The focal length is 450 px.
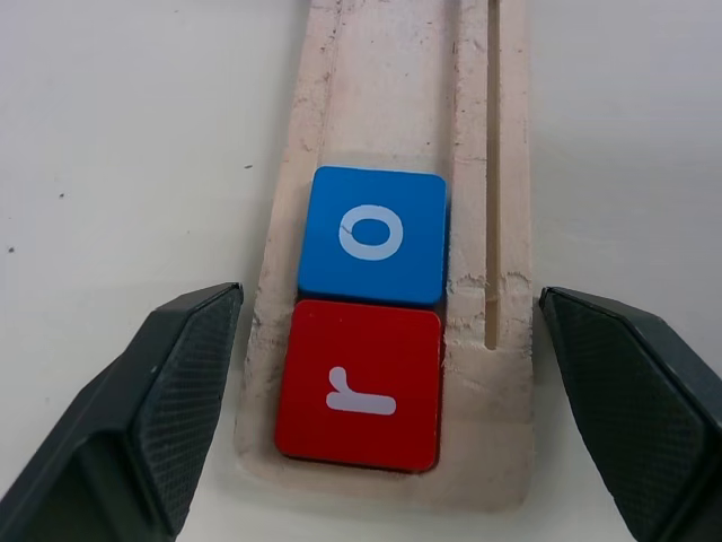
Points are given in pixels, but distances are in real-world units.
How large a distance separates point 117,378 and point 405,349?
0.051m

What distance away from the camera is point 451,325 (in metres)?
0.094

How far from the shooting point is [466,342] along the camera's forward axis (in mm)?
94

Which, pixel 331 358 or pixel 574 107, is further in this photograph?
pixel 574 107

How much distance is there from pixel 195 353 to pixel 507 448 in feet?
0.202

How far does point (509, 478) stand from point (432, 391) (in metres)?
0.022

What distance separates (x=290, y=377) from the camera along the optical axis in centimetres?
8.9

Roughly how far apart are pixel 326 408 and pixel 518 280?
50mm

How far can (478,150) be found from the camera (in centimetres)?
10.9

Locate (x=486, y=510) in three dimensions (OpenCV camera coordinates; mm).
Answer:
(24, 46, 84)

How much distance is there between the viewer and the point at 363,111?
0.118 meters

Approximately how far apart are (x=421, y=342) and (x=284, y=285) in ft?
0.109

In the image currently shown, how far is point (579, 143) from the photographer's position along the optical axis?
11.9 cm

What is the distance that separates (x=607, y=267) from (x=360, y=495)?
0.079 meters

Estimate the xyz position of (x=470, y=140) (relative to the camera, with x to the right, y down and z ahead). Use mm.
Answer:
(27, -33, 109)

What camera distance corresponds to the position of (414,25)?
0.407ft

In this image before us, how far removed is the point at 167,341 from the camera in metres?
0.069

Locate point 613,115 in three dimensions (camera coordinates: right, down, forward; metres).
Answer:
(0.069, -0.043, 0.120)

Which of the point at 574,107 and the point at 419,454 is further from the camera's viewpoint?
the point at 574,107

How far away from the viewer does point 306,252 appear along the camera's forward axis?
3.83 inches

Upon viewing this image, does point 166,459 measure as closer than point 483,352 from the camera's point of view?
Yes

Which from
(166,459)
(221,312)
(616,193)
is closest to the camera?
(166,459)

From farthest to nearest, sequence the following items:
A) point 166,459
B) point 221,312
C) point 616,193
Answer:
point 616,193 → point 221,312 → point 166,459
